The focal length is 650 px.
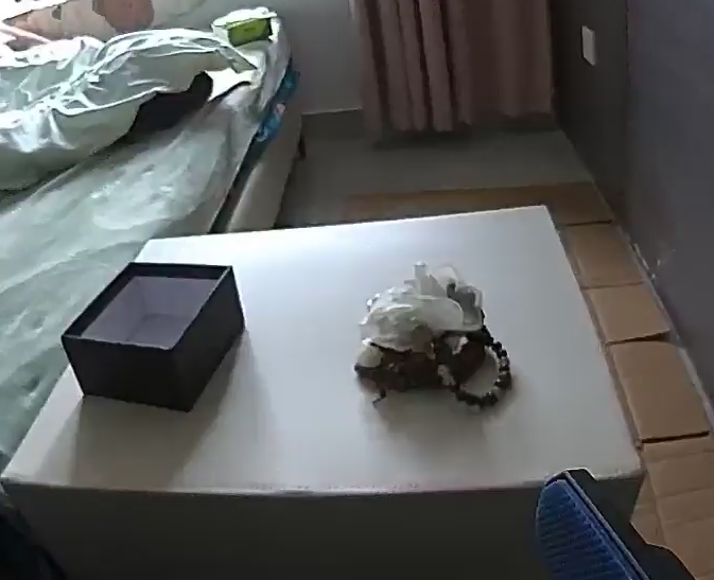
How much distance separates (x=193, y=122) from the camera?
1.07 metres

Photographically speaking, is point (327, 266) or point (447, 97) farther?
point (447, 97)

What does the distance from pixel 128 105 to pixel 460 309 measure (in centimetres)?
77.3

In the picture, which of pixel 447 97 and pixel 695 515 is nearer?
pixel 695 515

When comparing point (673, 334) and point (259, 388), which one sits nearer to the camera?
point (259, 388)

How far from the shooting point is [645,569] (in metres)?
0.08

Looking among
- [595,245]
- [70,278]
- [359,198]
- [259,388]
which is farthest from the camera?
[359,198]

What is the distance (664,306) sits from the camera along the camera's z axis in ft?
3.83

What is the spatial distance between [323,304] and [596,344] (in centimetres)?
23.2

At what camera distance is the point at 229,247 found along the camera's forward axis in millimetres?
667

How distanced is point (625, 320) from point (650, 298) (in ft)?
0.32

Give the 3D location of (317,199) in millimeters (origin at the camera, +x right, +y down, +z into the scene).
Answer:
(-104, -244, 1760)

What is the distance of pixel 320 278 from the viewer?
0.59 m

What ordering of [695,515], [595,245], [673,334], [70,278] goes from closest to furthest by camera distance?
1. [70,278]
2. [695,515]
3. [673,334]
4. [595,245]

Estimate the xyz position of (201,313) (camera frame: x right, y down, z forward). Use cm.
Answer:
(-11.4, 1.7, 47.2)

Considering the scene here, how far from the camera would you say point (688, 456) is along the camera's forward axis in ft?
2.87

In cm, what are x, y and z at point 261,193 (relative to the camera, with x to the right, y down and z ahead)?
(-19.2, -19.6, 131.0)

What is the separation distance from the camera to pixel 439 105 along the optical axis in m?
1.89

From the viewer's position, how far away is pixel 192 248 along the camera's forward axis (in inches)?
26.66

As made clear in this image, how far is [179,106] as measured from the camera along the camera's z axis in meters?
1.09

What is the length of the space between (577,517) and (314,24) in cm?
201.5

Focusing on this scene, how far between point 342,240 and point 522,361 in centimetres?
25.3

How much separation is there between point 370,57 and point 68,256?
1.36 metres
